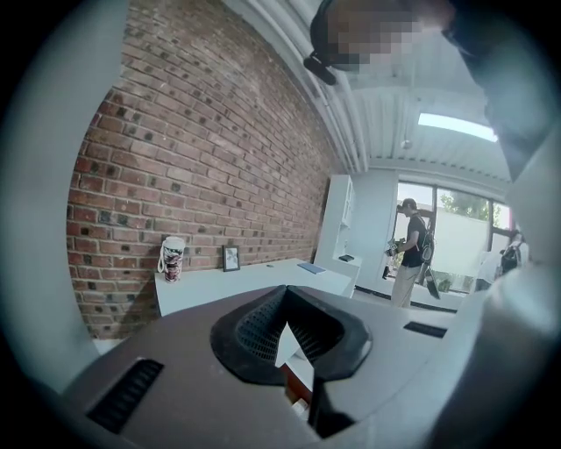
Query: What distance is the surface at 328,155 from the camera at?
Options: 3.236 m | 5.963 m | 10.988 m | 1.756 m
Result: 1.756 m
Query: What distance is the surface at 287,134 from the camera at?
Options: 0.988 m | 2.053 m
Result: 0.988 m
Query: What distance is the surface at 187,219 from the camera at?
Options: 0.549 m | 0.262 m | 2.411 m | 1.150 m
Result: 0.549 m
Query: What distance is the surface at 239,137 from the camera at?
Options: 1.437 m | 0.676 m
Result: 0.676 m
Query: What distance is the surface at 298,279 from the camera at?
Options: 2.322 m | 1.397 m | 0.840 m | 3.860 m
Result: 0.840 m
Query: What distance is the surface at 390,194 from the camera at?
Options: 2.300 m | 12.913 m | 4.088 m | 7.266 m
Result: 2.300 m
